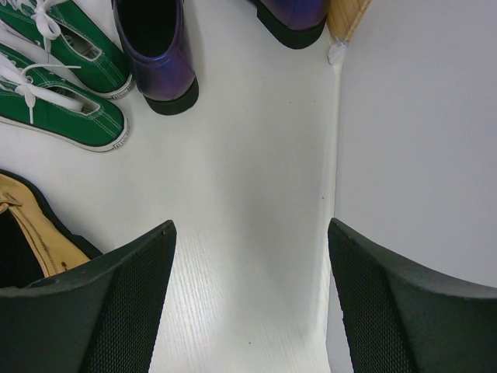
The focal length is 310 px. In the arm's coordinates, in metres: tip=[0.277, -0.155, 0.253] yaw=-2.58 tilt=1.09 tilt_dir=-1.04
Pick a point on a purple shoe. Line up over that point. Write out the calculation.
Purple shoe: pixel (151, 25)
Going straight down, the gripper lands at: (241, 241)
Gap right in the image ~ -0.109 m
Gap up in the image ~ 0.247 m
Image right, in the arm's axes = (cos(yaw), sin(yaw)) = (cos(-2.58), sin(-2.58)) = (-0.846, -0.533)
Image up, in the arm's axes = (-sin(yaw), cos(yaw)) = (0.533, -0.846)
Move = gap right * image right + gap up * image up = -0.109 * (-0.846, -0.533) + 0.247 * (0.533, -0.846) = (0.224, -0.151) m
Target = tip + move = (0.277, -0.155) + (0.224, -0.151) = (0.501, -0.306) m
Length of the move = sqrt(0.224**2 + (-0.151)**2) = 0.270 m
Lined up before the move (within 0.02 m)? 0.270 >= 0.02, so no
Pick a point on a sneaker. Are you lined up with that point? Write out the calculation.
Sneaker: pixel (56, 25)
Going straight down, the gripper lands at: (241, 241)
Gap right in the image ~ -0.209 m
Gap up in the image ~ 0.233 m
Image right, in the arm's axes = (cos(yaw), sin(yaw)) = (cos(-2.58), sin(-2.58)) = (-0.846, -0.533)
Image up, in the arm's axes = (-sin(yaw), cos(yaw)) = (0.533, -0.846)
Move = gap right * image right + gap up * image up = -0.209 * (-0.846, -0.533) + 0.233 * (0.533, -0.846) = (0.301, -0.086) m
Target = tip + move = (0.277, -0.155) + (0.301, -0.086) = (0.578, -0.241) m
Length of the move = sqrt(0.301**2 + (-0.086)**2) = 0.313 m
Lined up (within 0.02 m)? 0.313 >= 0.02, so no
